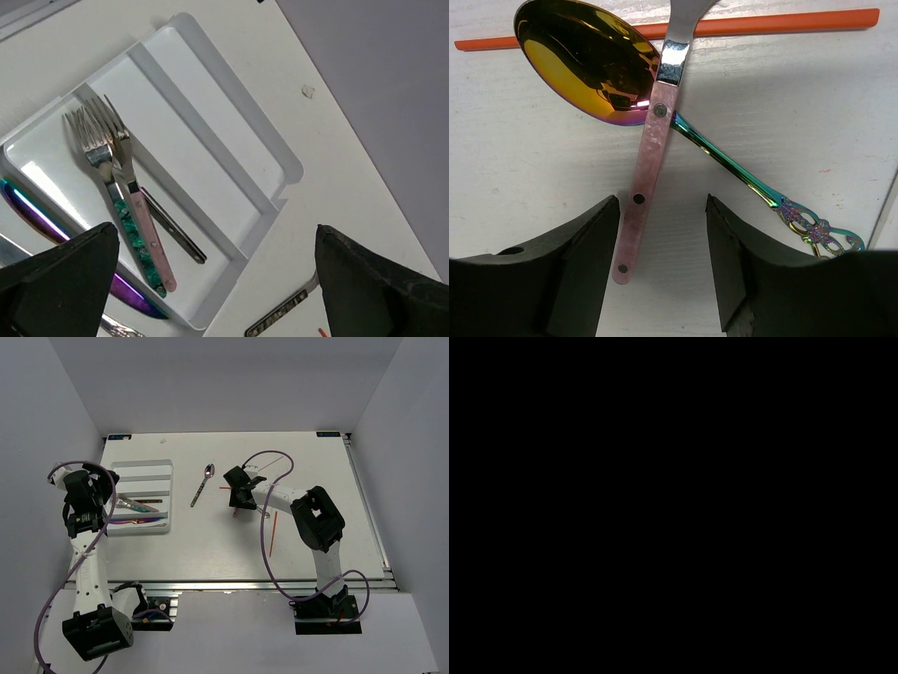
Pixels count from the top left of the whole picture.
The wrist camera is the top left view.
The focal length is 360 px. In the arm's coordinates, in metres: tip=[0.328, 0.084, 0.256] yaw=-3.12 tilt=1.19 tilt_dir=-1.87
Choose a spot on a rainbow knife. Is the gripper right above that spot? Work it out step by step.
Rainbow knife: at (37, 213)
Going straight down, the gripper lands at: (66, 247)
Gap right in the image: about -0.029 m
Gap up in the image: about 0.030 m
Image right, in the arm's axes = (cos(yaw), sin(yaw)) = (cos(-3.12), sin(-3.12)) = (-1.000, -0.022)
Image up, in the arm's axes = (-sin(yaw), cos(yaw)) = (0.022, -1.000)
Move = gap right * image right + gap up * image up = -0.029 * (-1.000, -0.022) + 0.030 * (0.022, -1.000) = (0.030, -0.029) m
New position = tip + move = (0.328, 0.084) + (0.030, -0.029) = (0.358, 0.055) m
Length of the move = sqrt(0.030^2 + (-0.029)^2) = 0.042 m
Lined up (within 0.02 m)? 0.042 >= 0.02, so no
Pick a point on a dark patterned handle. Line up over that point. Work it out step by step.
Dark patterned handle: at (282, 309)
Going straight down, the gripper lands at: (66, 247)
Gap right in the image: about 0.279 m
Gap up in the image: about -0.076 m
Image right, in the arm's axes = (cos(yaw), sin(yaw)) = (cos(-3.12), sin(-3.12)) = (-1.000, -0.022)
Image up, in the arm's axes = (-sin(yaw), cos(yaw)) = (0.022, -1.000)
Move = gap right * image right + gap up * image up = 0.279 * (-1.000, -0.022) + (-0.076) * (0.022, -1.000) = (-0.281, 0.070) m
New position = tip + move = (0.328, 0.084) + (-0.281, 0.070) = (0.047, 0.154) m
Length of the move = sqrt((-0.281)^2 + 0.070^2) = 0.290 m
Lined up already (within 0.02 m)? 0.290 >= 0.02, so no
